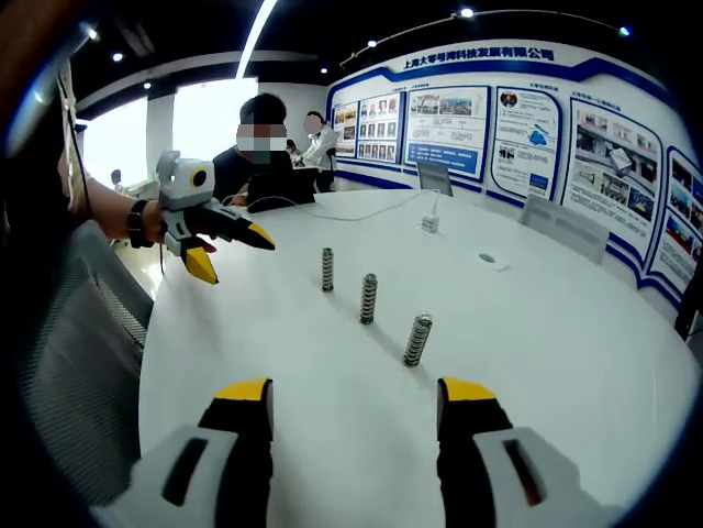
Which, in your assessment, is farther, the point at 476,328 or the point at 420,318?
the point at 476,328

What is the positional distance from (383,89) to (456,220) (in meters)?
3.117

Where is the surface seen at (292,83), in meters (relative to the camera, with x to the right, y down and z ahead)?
(-1.260, -3.769, 3.345)

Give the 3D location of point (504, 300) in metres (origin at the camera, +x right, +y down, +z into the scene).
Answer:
(0.228, 0.043, 0.303)

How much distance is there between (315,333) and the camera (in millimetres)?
234

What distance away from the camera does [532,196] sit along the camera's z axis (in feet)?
2.443

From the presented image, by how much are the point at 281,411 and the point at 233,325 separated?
12.4cm

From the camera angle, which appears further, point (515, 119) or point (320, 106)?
point (320, 106)

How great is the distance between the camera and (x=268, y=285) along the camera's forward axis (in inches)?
12.11

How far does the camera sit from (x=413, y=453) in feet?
0.413

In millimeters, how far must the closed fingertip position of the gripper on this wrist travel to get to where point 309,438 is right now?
70

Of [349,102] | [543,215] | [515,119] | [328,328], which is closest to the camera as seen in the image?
[328,328]

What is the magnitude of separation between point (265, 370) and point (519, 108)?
7.939 ft

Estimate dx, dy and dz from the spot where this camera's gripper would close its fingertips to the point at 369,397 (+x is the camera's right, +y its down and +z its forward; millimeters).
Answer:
(7, 41, 46)

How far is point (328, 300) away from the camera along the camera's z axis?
0.942ft

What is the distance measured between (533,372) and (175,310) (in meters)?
0.441

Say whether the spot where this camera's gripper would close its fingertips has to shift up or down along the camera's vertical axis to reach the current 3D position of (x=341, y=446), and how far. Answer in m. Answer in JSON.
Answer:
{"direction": "down", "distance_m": 0.062}

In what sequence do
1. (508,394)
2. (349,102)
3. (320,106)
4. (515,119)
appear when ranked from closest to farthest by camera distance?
(508,394)
(515,119)
(349,102)
(320,106)

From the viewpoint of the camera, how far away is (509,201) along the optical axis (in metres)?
1.746

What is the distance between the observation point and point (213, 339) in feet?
0.684

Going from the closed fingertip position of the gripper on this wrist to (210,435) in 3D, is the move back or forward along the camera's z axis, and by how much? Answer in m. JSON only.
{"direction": "back", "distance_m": 0.075}

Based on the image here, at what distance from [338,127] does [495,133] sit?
313.4 cm

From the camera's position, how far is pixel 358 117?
3.229 metres

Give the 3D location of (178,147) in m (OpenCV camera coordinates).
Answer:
(-3.203, -2.248, 2.803)

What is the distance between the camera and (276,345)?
0.701 feet

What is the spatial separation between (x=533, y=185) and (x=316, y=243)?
203.5 centimetres
